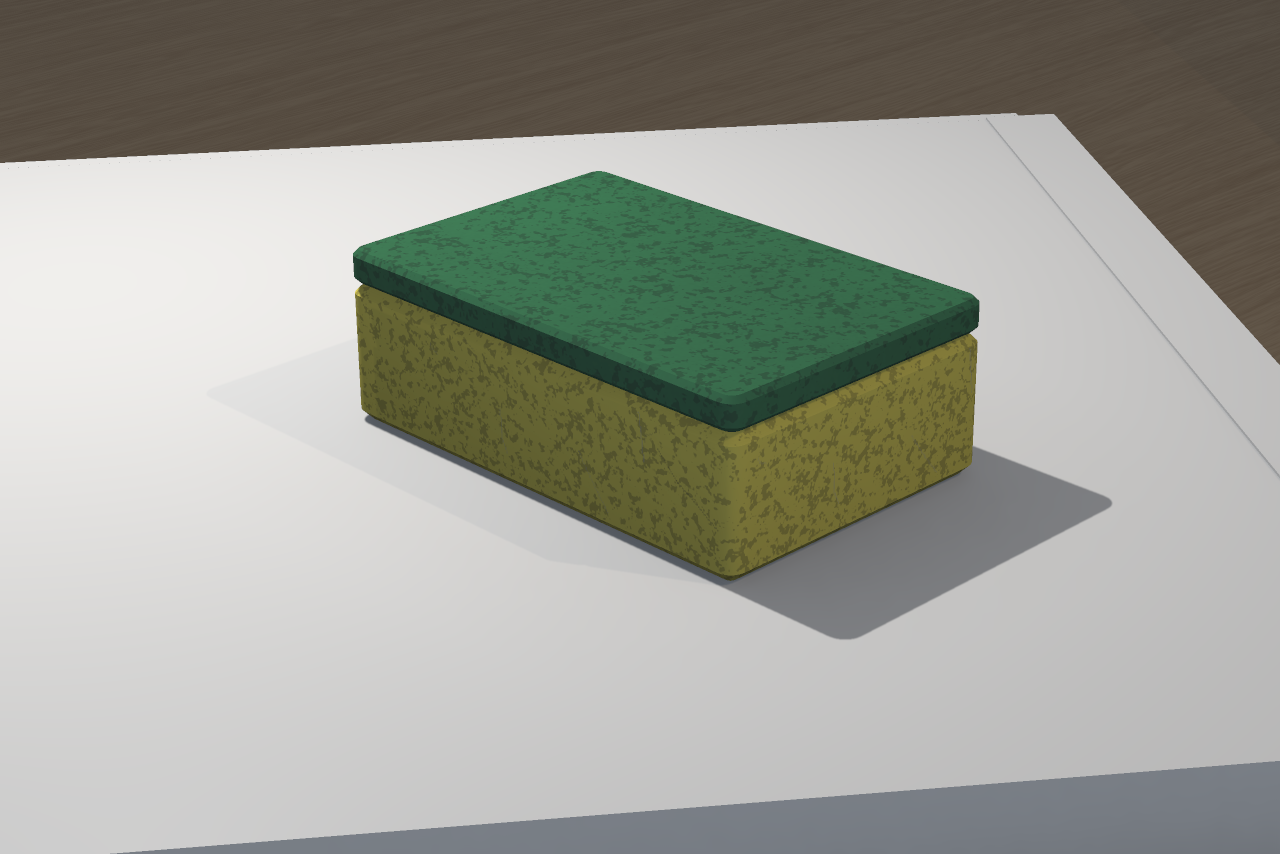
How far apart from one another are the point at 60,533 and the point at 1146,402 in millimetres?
190

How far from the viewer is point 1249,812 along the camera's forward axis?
14.36 inches

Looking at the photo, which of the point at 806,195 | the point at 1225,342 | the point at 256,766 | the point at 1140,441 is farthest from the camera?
the point at 806,195

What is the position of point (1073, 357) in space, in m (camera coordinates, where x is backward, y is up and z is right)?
(-0.490, 0.013, 0.080)

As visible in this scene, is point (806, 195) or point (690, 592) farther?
point (806, 195)

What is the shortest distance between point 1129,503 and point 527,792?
0.13 m

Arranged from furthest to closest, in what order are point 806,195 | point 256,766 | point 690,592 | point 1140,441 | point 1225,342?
point 806,195, point 1225,342, point 1140,441, point 690,592, point 256,766

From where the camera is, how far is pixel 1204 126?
200.1 cm

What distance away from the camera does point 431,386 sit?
44.9cm

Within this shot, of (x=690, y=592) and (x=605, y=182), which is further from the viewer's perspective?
(x=605, y=182)

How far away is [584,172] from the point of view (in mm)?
587

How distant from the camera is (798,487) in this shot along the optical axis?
1.352 ft

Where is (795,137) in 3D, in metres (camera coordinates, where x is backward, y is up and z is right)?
(-0.609, 0.066, 0.036)

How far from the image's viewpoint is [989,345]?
49.6 cm

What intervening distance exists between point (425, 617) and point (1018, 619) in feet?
0.29

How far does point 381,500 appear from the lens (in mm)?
438

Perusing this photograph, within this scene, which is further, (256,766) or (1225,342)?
(1225,342)

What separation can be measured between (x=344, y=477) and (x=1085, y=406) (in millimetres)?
131

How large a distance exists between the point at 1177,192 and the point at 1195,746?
5.070 ft

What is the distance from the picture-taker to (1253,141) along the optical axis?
1.97 m

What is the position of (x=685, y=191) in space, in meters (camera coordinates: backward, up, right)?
(-0.575, 0.051, 0.010)

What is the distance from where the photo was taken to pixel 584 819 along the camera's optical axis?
351 mm

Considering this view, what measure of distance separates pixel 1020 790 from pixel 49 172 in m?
0.31
